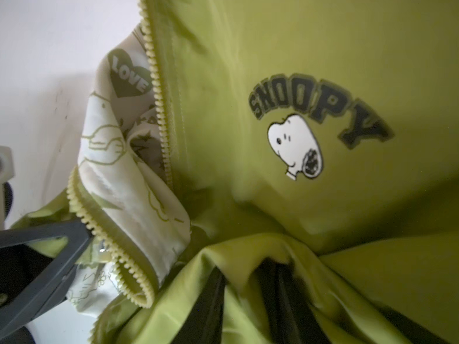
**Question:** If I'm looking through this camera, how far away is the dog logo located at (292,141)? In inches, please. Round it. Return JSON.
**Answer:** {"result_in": 4}

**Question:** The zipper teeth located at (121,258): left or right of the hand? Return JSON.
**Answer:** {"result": "left"}

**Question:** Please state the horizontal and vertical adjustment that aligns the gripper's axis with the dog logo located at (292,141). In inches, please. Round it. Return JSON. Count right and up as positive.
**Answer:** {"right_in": 1, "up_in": 2}

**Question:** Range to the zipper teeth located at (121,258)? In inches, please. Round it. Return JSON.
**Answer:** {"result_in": 4}

